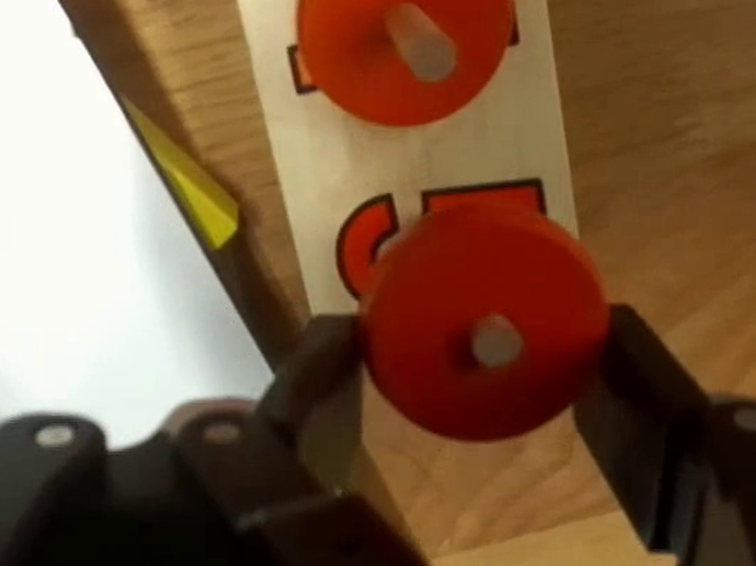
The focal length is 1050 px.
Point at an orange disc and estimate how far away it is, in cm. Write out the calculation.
Position in the image: (485, 267)
Opposite edges: (364, 335), (607, 308)
Size in pixels = √((607 − 364)² + (335 − 308)²) = 244 px
True size ≈ 3.5 cm
Distance = focal length × true size / size in pixels = 1050 × 3.5 / 244 = 15.1 cm
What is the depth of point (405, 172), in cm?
19.6
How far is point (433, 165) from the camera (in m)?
0.196
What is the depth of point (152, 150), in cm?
19.0
